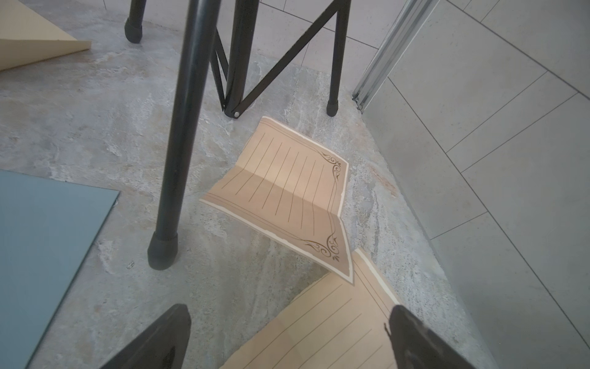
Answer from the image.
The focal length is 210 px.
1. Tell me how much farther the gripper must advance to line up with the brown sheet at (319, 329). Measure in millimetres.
About 42 mm, forward only.
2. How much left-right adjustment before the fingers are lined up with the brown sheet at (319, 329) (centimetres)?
2.6 cm right.
